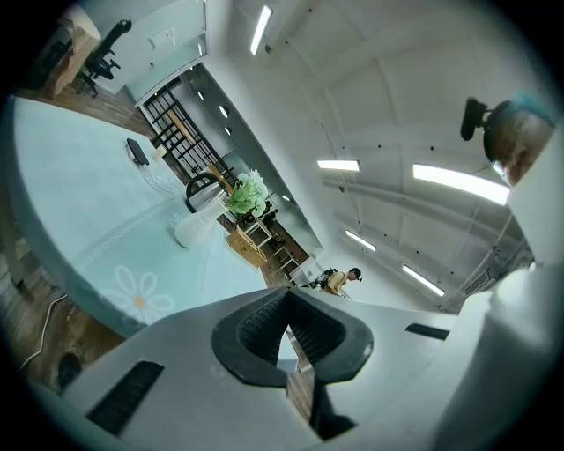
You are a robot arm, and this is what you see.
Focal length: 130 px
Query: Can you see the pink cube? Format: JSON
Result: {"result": false}
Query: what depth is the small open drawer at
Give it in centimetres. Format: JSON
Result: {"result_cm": null}
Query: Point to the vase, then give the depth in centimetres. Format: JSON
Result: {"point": [196, 228], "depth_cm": 37.2}
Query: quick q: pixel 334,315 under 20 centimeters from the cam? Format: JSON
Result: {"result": true}
